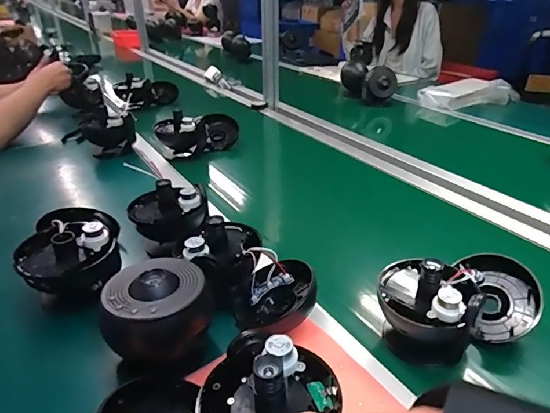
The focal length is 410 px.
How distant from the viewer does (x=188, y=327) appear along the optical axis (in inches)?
17.40

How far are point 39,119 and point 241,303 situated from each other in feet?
3.34

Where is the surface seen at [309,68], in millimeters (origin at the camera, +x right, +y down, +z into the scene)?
(161, -630, 1864)

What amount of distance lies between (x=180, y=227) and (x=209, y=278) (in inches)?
6.22

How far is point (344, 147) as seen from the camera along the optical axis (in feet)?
3.29

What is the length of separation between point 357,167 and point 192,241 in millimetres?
976

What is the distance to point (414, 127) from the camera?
2.03 meters

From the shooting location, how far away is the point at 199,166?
1053 mm

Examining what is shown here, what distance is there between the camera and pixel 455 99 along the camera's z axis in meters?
1.32

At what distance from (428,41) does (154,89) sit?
1.26m

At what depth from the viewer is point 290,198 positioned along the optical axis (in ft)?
5.05

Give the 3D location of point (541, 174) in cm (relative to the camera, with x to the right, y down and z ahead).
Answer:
(69.6, -8.4, 101.6)

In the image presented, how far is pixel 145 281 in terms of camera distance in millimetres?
437

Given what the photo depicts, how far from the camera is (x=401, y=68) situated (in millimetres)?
1938

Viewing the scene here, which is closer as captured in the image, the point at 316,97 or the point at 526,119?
the point at 526,119

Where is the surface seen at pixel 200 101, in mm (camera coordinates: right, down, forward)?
(-299, -428, 1693)

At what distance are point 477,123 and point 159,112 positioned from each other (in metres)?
1.06

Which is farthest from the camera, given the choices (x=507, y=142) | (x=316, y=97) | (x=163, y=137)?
(x=316, y=97)

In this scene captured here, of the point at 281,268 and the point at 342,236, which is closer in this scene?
the point at 281,268

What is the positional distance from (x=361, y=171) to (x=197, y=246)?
979 mm

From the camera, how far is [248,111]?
136.5cm

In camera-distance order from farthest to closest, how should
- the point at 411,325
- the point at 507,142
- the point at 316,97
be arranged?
1. the point at 316,97
2. the point at 507,142
3. the point at 411,325

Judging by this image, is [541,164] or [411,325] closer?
[411,325]
